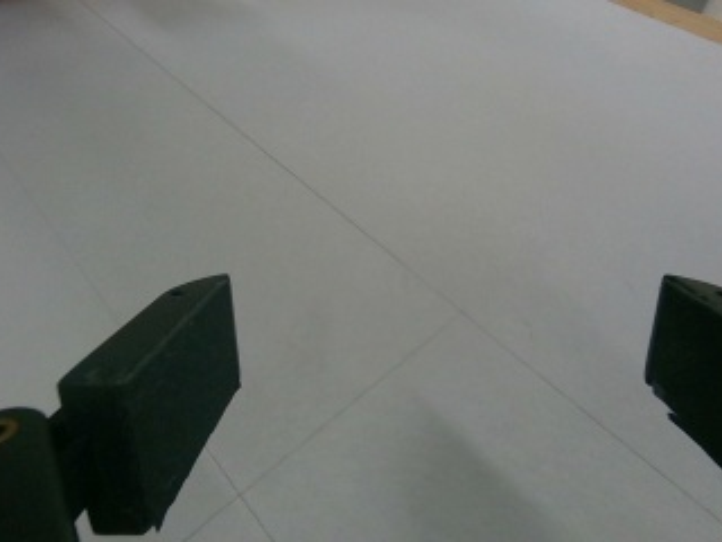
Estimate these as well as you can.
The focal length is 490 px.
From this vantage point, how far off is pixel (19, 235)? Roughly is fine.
The distance from the camera to pixel (19, 235) comes out to 8 inches.
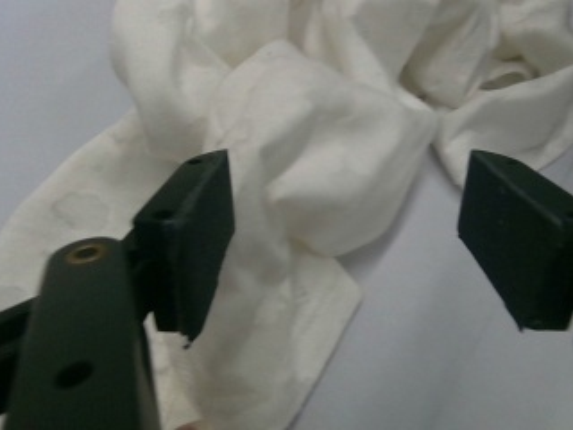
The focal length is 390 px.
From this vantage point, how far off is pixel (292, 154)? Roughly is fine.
The distance from the camera to pixel (292, 154) comes out to 5 inches.
